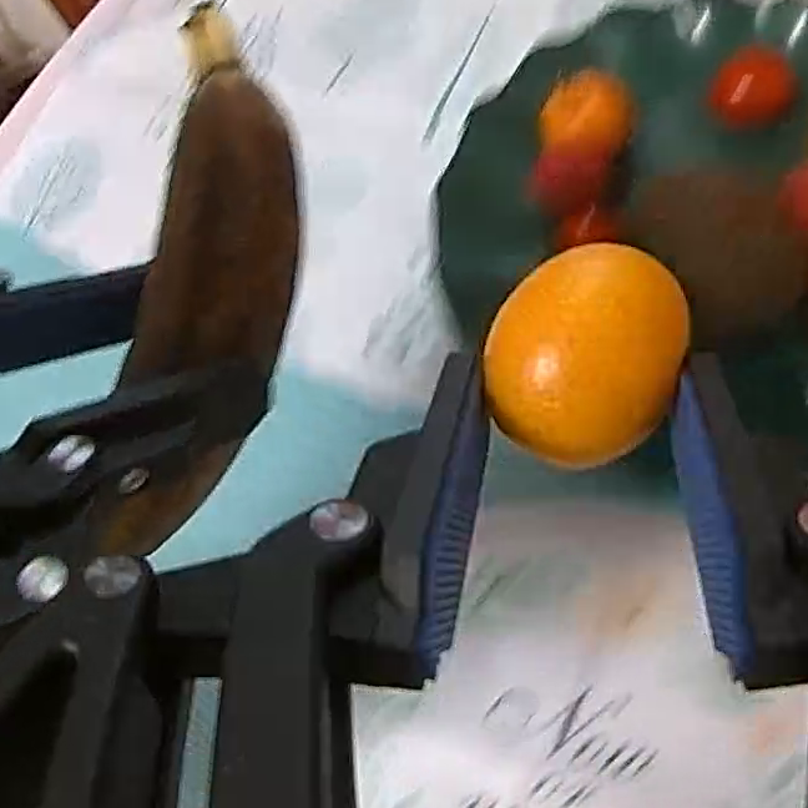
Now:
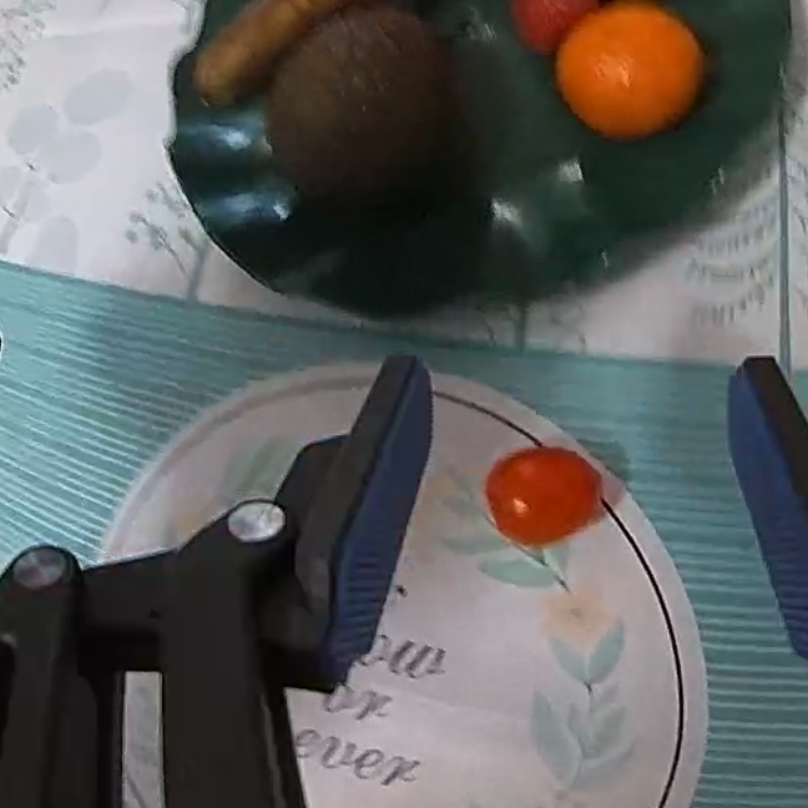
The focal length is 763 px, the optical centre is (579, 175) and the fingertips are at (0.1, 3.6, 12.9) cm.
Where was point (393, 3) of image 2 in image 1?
[649, 163]
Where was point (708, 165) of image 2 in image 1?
out of view
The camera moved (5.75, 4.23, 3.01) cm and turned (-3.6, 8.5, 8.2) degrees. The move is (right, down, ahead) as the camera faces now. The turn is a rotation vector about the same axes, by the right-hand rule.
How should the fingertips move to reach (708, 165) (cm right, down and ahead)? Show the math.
Match in image 1: out of view, so can't triangulate
Depth: about 22.9 cm
Right of the camera = (x - centre x) * depth / focal length = (708 - 579) * 22.9 / 763 = 3.9 cm
Down from the camera = (y - centre y) * depth / focal length = (165 - 175) * 22.9 / 763 = -0.3 cm
From the fingertips = (right, down, depth) - fingertips = (3.9, -0.3, 22.9) - (0.1, 3.6, 12.9) = (3.8, -3.9, 10.0) cm
If I closed now, would that point be between the fingertips? no
